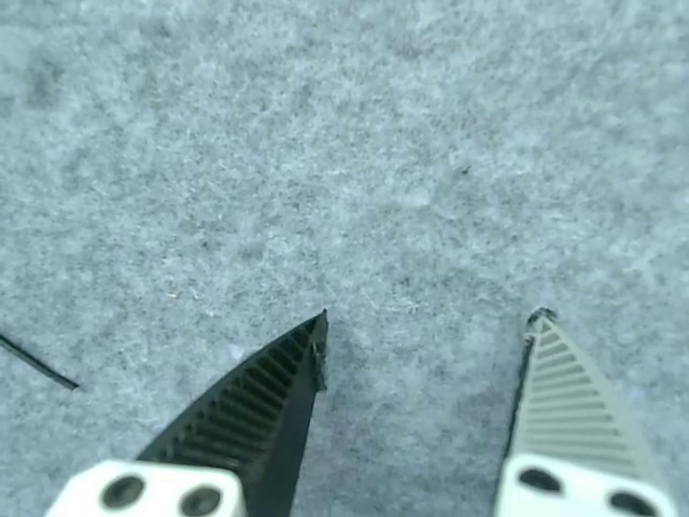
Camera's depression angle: 75 degrees
